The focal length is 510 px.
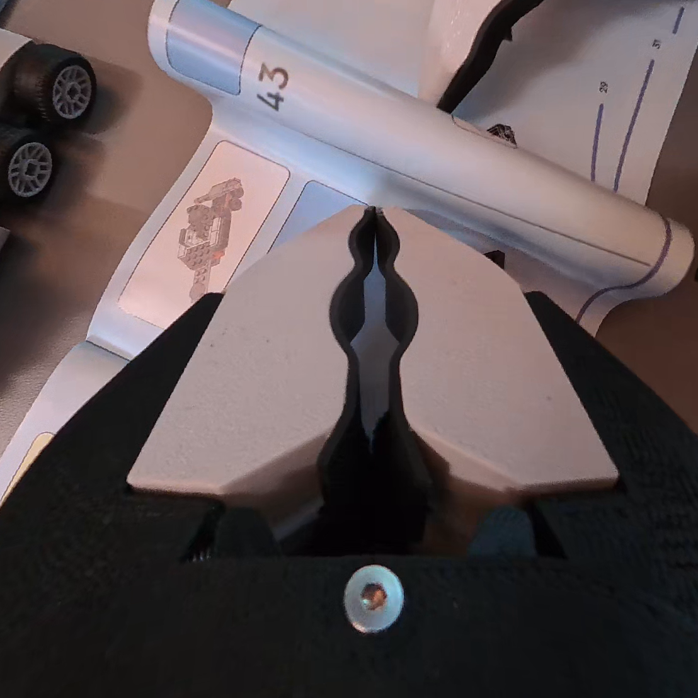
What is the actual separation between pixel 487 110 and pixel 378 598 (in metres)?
0.135

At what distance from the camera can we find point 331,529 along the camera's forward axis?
139 mm

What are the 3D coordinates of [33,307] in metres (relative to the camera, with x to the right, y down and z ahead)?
(-0.084, -0.013, 0.141)

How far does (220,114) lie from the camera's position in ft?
0.466

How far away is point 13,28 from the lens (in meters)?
0.143

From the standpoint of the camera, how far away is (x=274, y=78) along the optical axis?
10.0 cm

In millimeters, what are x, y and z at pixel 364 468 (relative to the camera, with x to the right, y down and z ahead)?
(5, 29, 139)

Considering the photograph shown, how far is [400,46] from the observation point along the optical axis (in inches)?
5.61

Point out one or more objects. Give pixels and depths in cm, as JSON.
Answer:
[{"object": "instruction booklet", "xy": [402, 162], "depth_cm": 10.5}]

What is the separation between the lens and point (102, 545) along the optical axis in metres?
0.065

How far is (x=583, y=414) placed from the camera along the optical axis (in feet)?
0.241

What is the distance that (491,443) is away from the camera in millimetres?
71

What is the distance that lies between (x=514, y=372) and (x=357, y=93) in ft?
0.214
